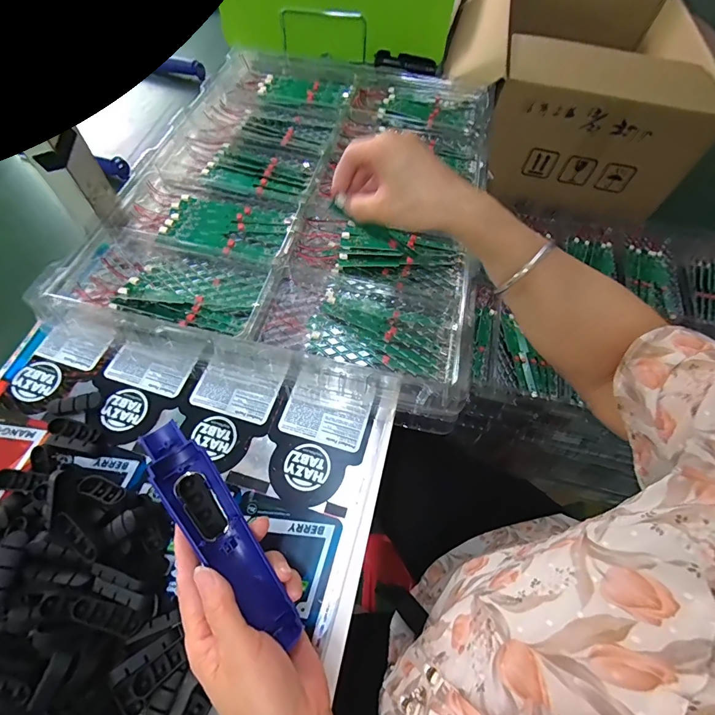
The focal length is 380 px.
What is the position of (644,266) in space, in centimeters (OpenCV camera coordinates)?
(50.5, -16.0, 67.6)

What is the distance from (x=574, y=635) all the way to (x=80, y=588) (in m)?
0.328

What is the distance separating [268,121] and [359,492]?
0.556m

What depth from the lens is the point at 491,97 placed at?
24.38 inches

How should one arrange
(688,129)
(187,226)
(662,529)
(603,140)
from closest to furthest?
(662,529)
(187,226)
(688,129)
(603,140)

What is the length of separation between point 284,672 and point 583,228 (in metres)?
0.814

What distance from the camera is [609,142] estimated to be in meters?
0.674

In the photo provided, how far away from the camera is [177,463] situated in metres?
0.283

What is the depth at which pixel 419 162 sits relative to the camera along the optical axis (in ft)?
0.985

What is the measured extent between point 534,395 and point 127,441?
51.9cm

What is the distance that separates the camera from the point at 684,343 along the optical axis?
0.899 ft

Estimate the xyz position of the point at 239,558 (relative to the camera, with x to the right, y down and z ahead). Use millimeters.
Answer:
(-84, 144, 276)

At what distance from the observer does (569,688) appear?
0.561ft

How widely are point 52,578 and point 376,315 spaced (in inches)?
13.77

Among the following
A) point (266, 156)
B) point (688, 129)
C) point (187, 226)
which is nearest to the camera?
point (187, 226)

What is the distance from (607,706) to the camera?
0.159 meters

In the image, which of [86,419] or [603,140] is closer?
[86,419]

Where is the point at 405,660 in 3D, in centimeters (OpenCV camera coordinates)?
(3.6, 22.9, 29.0)

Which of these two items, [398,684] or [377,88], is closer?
[398,684]

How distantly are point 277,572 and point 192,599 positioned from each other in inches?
2.21

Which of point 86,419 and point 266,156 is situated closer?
point 86,419

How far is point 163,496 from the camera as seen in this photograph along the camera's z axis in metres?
0.263

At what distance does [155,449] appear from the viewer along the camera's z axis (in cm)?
27.5
